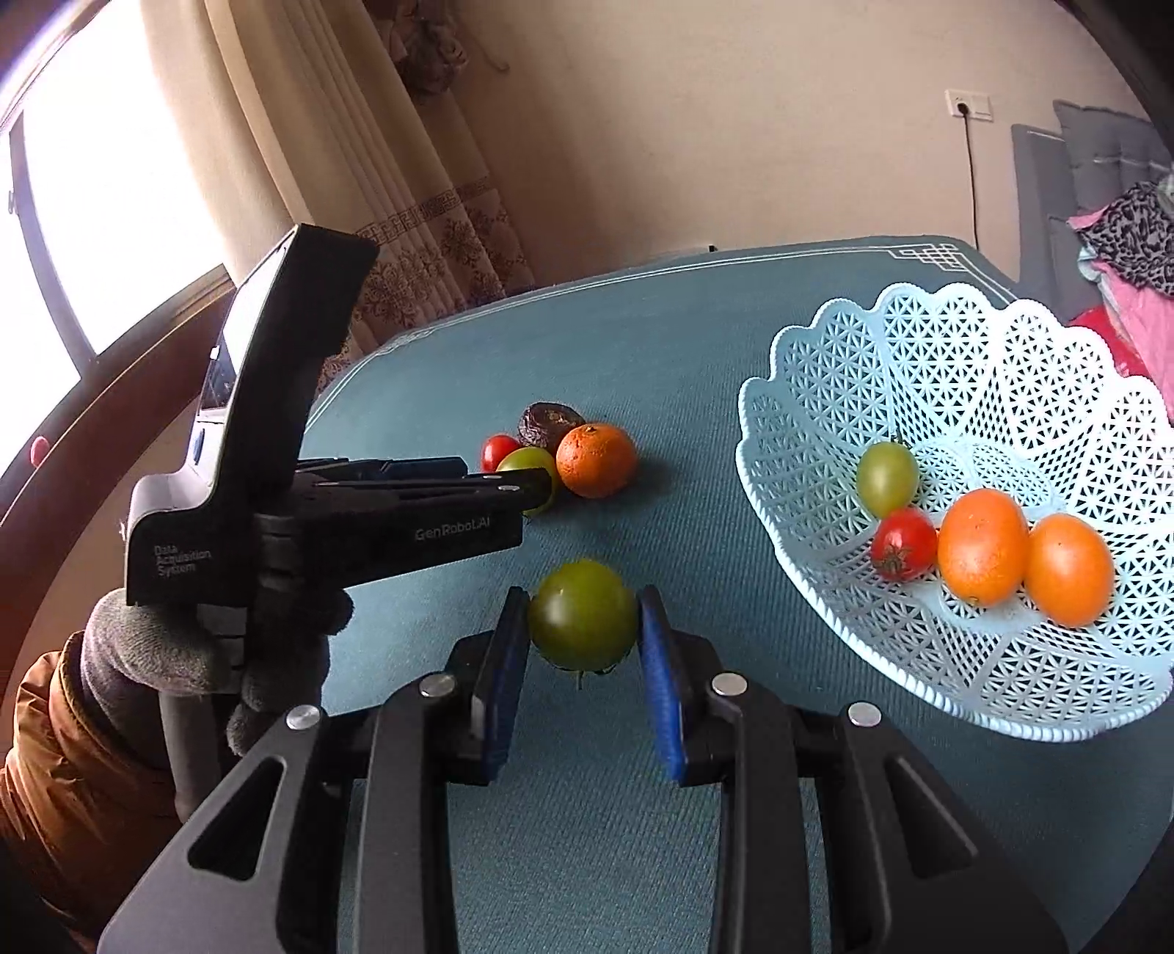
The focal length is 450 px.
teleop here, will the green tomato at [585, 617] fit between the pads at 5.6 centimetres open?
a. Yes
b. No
a.
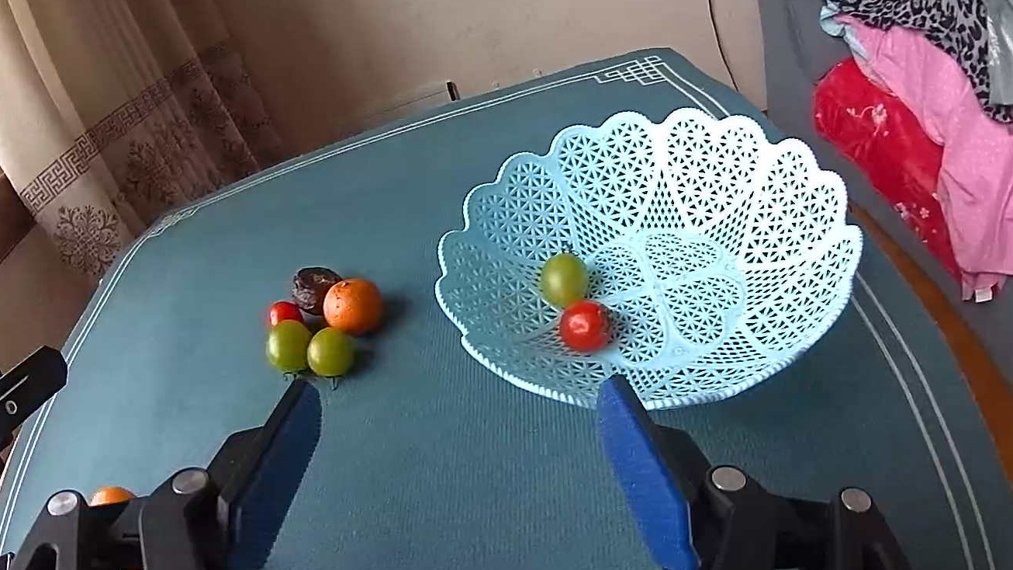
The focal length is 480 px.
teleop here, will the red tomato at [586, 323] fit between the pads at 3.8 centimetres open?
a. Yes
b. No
a.
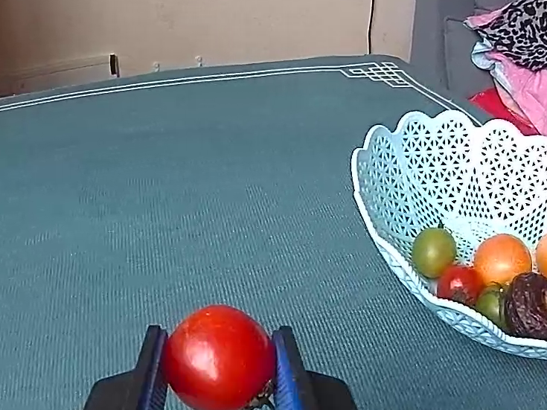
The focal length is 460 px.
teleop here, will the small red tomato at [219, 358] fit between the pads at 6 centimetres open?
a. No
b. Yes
b.
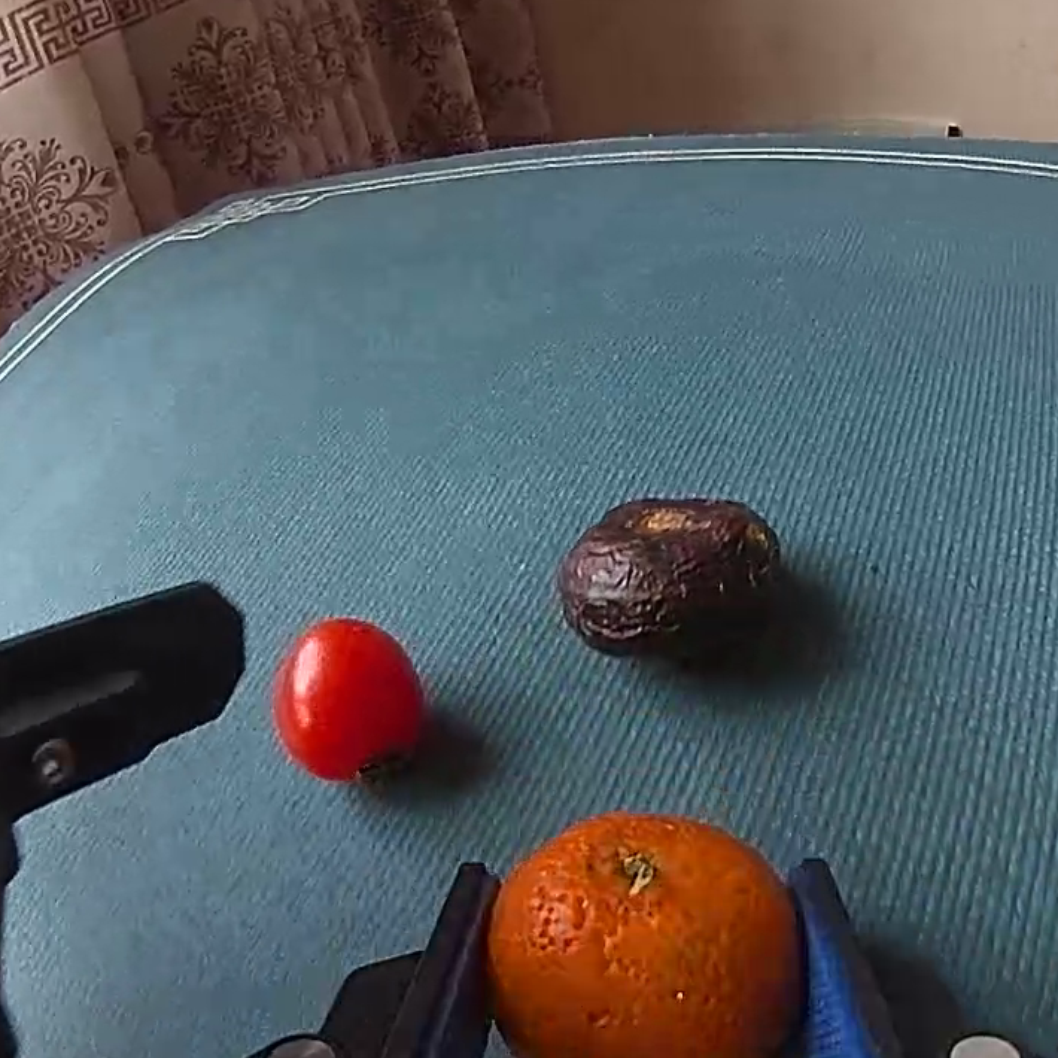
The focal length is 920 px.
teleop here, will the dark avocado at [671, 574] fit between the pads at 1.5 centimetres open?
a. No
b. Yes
a.
